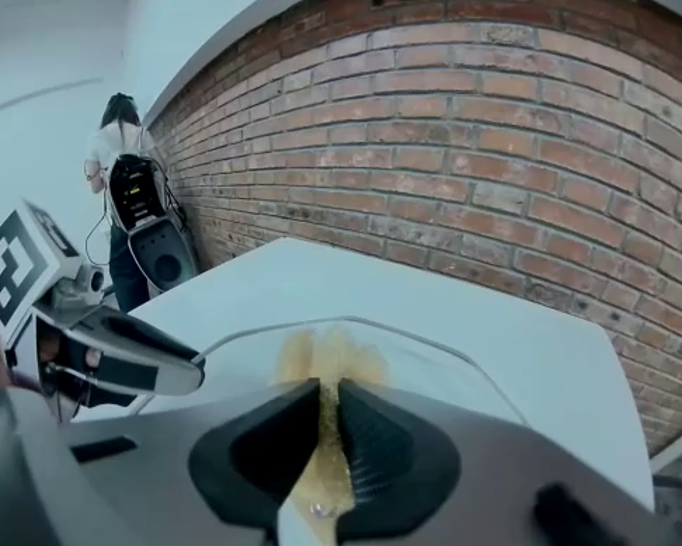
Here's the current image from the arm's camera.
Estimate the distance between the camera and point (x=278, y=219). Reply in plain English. The distance from the camera to point (x=278, y=219) comes out to 0.801m.
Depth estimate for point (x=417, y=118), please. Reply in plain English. Point (x=417, y=118) has a depth from the camera of 0.410m.
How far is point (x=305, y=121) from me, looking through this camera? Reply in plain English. In camera coordinates, point (x=305, y=121) has a depth of 0.560m.
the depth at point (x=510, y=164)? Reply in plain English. In camera coordinates, point (x=510, y=164) has a depth of 0.351m.
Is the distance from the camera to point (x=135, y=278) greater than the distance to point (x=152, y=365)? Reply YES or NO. YES
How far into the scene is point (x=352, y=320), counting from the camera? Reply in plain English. From the lens, point (x=352, y=320) is about 0.315m away.
